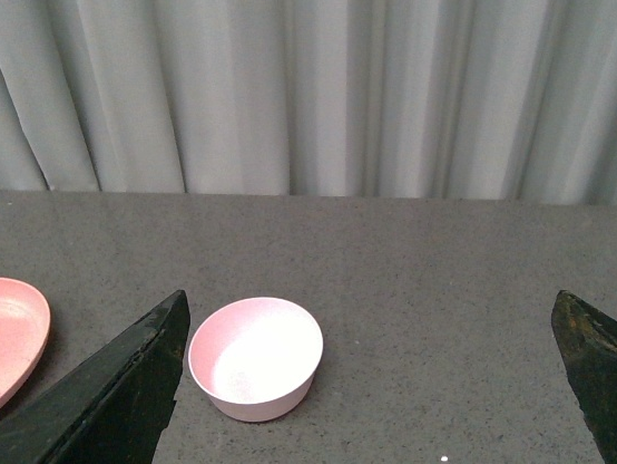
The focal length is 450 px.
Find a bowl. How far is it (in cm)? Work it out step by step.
Position in the image: (256, 357)
Edge pixels: (212, 402), (304, 309)
Size in pixels = √((304 − 212)² + (402 − 309)²) = 131 px
True size ≈ 11.8 cm
Distance from the camera = focal length × true size / size in pixels = 450 × 11.8 / 131 = 40.5 cm
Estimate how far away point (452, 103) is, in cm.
68.8
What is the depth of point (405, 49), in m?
0.633
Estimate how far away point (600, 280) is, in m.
0.547
